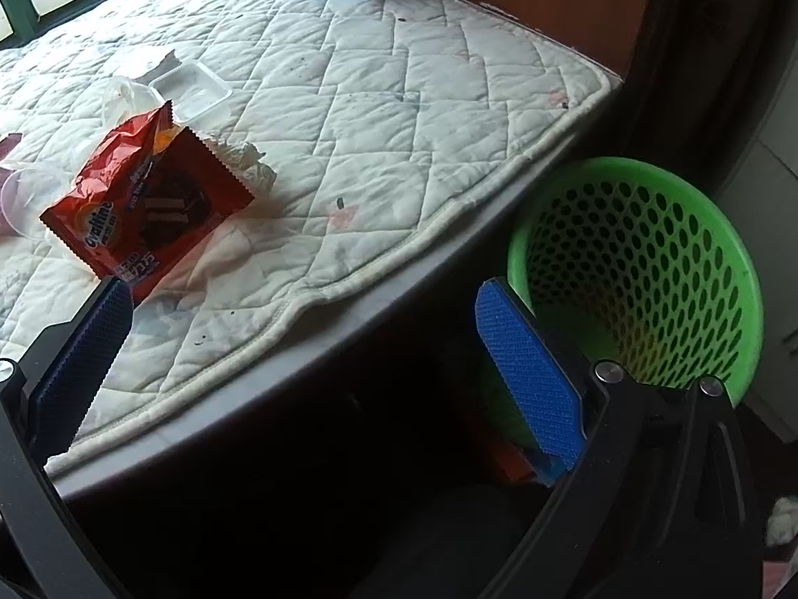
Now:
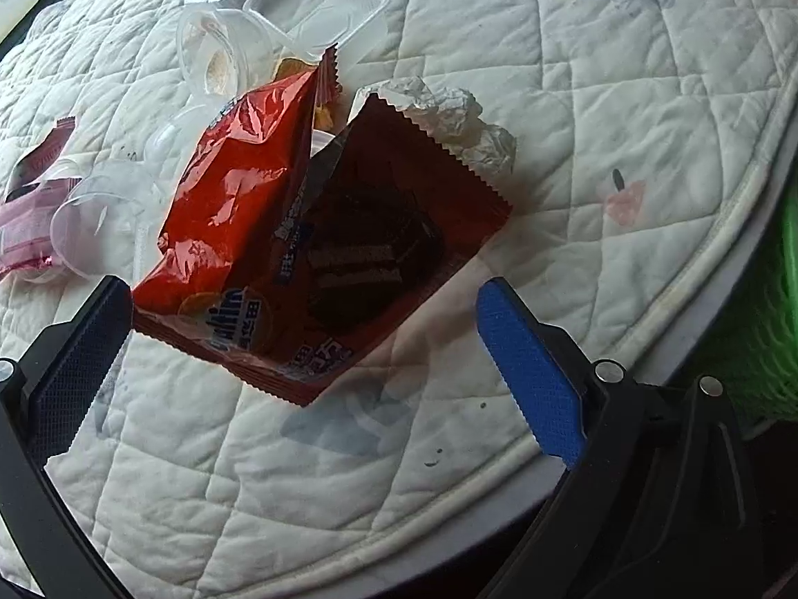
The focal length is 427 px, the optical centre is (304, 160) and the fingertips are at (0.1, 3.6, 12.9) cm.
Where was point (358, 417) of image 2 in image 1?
[160, 316]
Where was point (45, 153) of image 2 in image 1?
out of view
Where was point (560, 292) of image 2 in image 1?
[287, 258]
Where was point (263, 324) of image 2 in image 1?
[116, 231]
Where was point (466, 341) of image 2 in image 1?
[227, 276]
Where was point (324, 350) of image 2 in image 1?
[145, 259]
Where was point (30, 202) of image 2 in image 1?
out of view
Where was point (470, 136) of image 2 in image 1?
[244, 165]
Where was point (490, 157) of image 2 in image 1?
[250, 175]
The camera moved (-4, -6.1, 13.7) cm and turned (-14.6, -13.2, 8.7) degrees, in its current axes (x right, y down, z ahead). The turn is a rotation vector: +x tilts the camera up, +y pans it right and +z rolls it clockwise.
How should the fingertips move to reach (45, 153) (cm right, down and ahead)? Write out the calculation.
In image 1: out of view, so can't triangulate
Depth ≈ 27.7 cm
Right of the camera ≈ -19.4 cm
Down from the camera ≈ -0.5 cm
Offset = (right, down, depth) − fingertips = (-19.4, -0.5, 27.7) − (0.1, 3.6, 12.9) = (-19.5, -4.1, 14.8) cm
Between the fingers? no
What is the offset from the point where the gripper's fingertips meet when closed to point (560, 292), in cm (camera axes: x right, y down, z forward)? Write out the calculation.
In image 1: (287, 258)
Lens distortion: too large to triangulate
Depth ≈ 13.5 cm
Right of the camera ≈ 9.7 cm
Down from the camera ≈ 5.0 cm
Offset = (right, down, depth) − fingertips = (9.7, 5.0, 13.5) − (0.1, 3.6, 12.9) = (9.6, 1.4, 0.6) cm
Between the fingers? no
